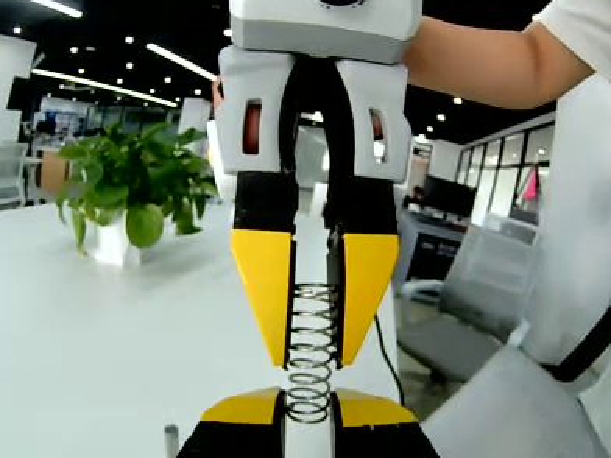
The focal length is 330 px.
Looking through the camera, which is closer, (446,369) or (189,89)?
(446,369)

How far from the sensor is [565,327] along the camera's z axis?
4.839ft

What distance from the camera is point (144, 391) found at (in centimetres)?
29.7

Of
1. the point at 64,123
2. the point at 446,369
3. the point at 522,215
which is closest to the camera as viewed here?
the point at 446,369

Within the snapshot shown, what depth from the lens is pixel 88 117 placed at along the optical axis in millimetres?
5218

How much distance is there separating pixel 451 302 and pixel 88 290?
1553 millimetres

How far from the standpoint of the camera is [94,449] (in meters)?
0.199

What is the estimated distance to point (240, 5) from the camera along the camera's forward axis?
0.335 ft

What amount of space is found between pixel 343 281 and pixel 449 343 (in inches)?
56.28

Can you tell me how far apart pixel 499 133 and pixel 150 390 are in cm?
595.9

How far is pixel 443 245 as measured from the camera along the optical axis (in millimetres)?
2606

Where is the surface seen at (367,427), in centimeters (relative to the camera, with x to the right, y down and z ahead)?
(1.7, 5.5, 7.8)

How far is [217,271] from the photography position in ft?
2.306

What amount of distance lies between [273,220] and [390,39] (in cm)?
8.7

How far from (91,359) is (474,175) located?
617.7cm

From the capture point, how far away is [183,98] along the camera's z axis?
562.6cm

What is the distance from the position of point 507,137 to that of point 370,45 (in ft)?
18.460

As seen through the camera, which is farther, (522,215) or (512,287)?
(522,215)

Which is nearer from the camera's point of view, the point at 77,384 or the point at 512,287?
the point at 77,384

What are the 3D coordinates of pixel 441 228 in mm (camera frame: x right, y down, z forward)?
(1233, -20, 2815)

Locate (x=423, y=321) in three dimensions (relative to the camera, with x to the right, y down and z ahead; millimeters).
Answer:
(574, 443, 1487)

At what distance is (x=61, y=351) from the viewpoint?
0.306 meters

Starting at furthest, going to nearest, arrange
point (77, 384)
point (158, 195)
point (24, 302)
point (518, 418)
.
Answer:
point (158, 195)
point (24, 302)
point (77, 384)
point (518, 418)
